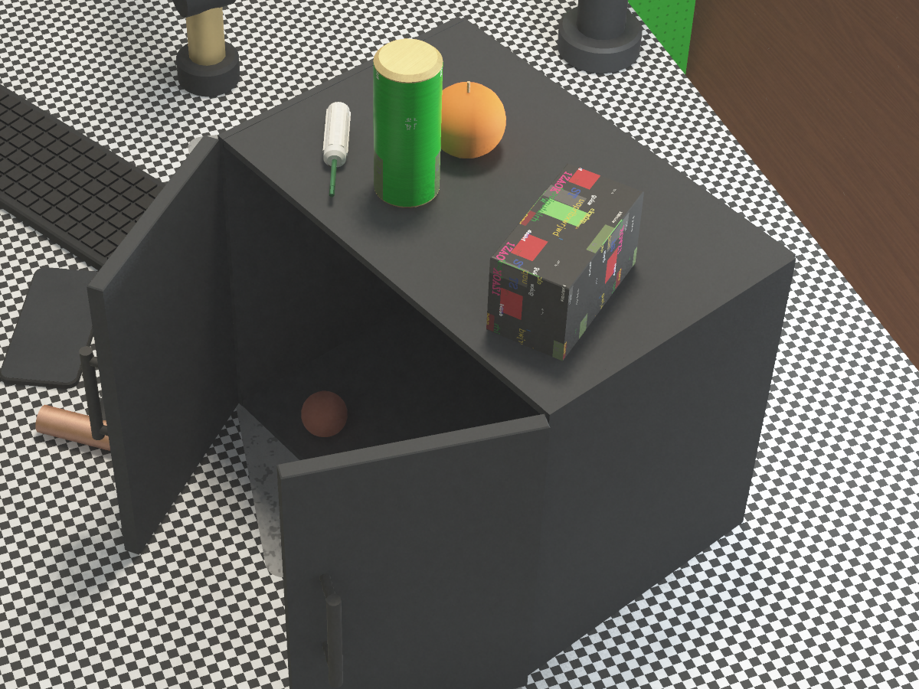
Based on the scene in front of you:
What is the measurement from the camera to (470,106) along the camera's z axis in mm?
1610

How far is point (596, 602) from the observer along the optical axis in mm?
1692

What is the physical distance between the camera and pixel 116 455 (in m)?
1.670

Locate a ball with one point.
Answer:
[324,413]

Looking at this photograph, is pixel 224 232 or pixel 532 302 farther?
pixel 224 232

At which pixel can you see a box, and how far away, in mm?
(564,261), 1457 mm

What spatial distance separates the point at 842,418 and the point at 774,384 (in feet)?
0.240

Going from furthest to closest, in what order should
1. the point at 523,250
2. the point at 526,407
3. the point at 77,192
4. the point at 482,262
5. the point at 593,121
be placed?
the point at 77,192 → the point at 526,407 → the point at 593,121 → the point at 482,262 → the point at 523,250

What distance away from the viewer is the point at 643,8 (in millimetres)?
3377

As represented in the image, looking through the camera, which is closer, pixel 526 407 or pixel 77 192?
pixel 526 407

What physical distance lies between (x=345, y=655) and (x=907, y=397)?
2.152 ft

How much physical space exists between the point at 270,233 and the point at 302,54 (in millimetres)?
553

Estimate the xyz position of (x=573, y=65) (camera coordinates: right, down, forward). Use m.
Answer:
(0.129, -0.315, 2.264)

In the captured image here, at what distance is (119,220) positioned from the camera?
2.043 meters

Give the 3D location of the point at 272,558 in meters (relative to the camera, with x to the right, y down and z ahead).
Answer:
(-0.165, 0.188, 1.764)

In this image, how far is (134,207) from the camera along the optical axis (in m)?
2.058

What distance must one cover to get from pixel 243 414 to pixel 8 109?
1.692ft

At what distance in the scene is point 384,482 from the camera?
1436mm

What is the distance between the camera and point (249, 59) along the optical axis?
226.4cm
